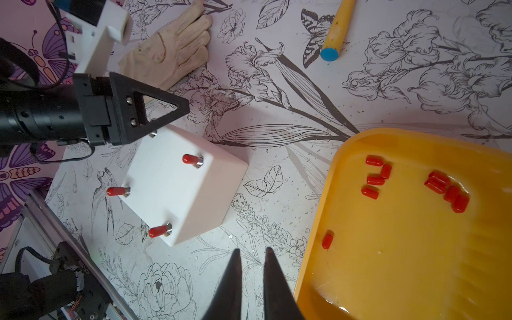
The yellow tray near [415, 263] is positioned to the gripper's right.
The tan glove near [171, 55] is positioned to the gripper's left.
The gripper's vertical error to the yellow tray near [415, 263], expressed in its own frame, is 10.7 centimetres down.
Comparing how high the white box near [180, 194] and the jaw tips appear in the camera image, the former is higher.
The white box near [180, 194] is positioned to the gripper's left.
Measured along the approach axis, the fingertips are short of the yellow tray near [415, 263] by 7.4 centimetres.
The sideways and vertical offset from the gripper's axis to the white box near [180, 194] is 8.0 centimetres left and 3.7 centimetres down.
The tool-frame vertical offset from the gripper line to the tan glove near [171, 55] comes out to 9.7 centimetres up.
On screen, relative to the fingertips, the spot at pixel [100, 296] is lower.
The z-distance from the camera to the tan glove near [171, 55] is 37.9 centimetres.
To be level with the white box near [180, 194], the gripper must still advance 10.0 centimetres.
